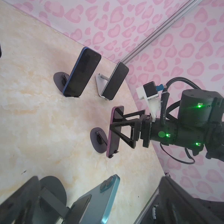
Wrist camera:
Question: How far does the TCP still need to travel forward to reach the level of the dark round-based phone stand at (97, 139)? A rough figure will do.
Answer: 277 mm.

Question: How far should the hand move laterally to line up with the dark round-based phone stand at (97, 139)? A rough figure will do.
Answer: Left: 1 mm.

